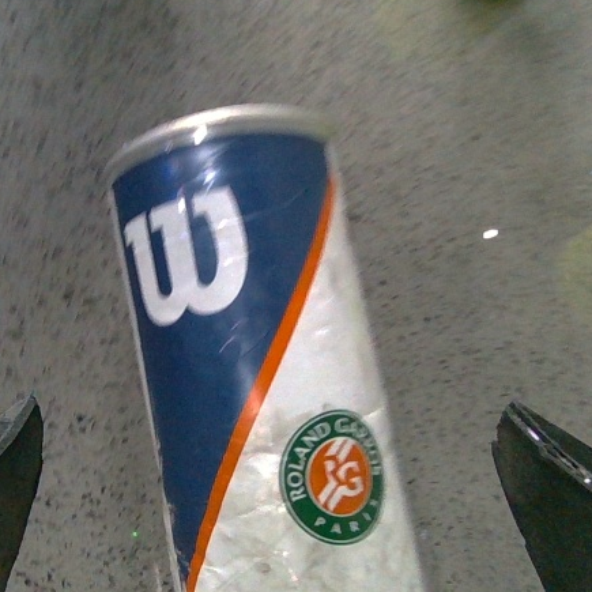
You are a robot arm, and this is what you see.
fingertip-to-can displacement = 1 centimetre right, then 3 centimetres down, then 0 centimetres forward
